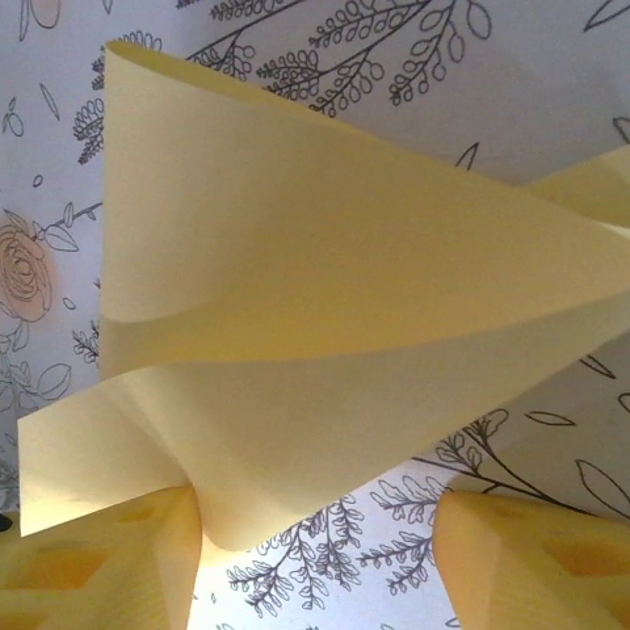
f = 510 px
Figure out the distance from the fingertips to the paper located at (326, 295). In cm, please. 4.0 cm away.
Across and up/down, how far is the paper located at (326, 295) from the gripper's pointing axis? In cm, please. The gripper should go 0.1 cm left and 4.0 cm up.
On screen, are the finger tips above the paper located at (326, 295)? No.
